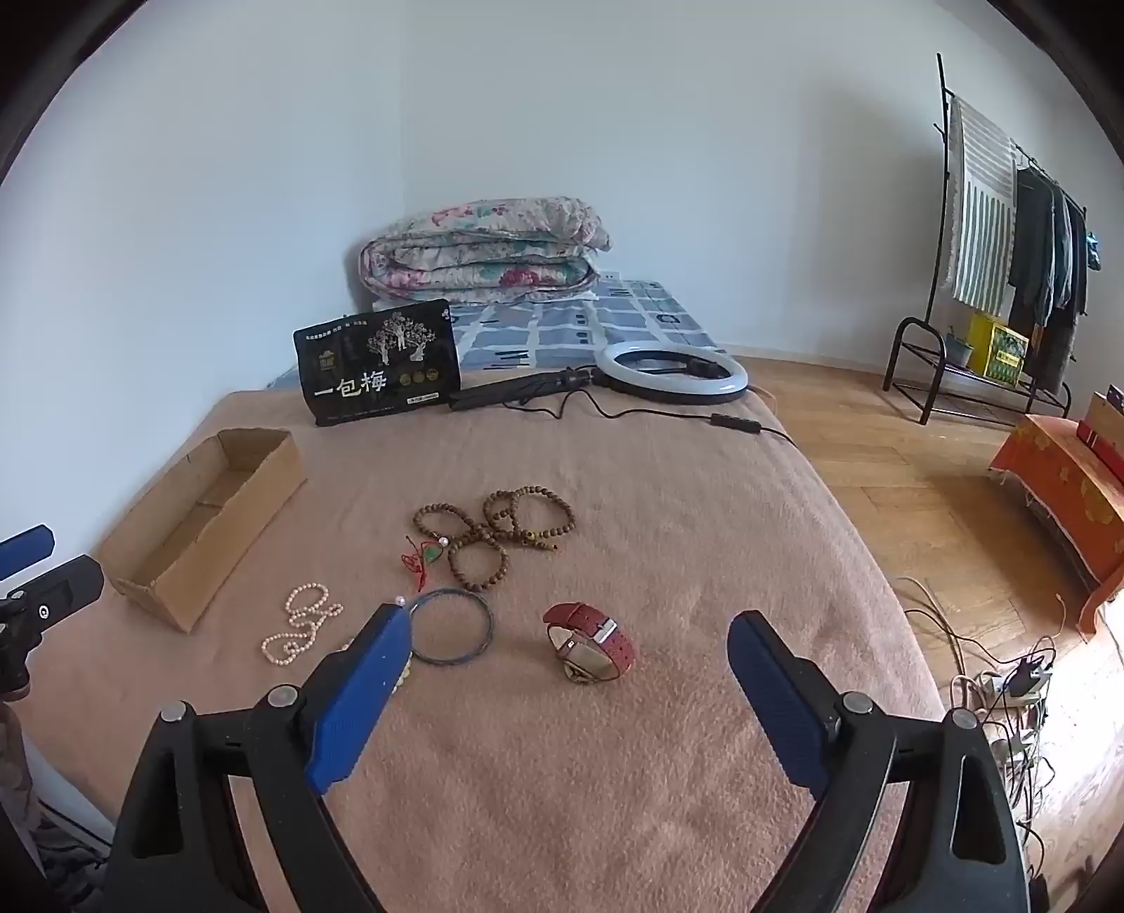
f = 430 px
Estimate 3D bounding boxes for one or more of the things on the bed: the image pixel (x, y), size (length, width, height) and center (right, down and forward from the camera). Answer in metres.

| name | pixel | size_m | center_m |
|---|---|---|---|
| red wristwatch | [591, 647] | [0.066, 0.024, 0.049] | [0.014, 0.118, 0.254] |

